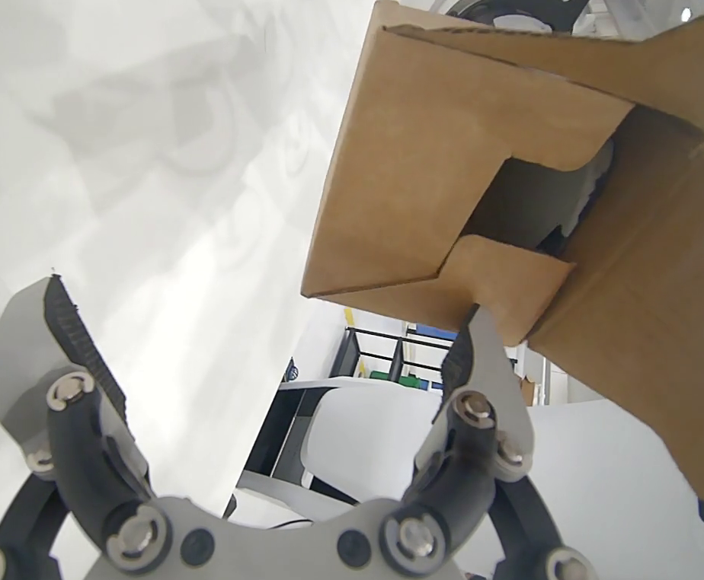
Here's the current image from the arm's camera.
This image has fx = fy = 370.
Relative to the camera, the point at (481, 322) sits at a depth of 12 cm.
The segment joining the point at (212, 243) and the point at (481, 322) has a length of 19 cm.
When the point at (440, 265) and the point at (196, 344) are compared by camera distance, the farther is the point at (196, 344).
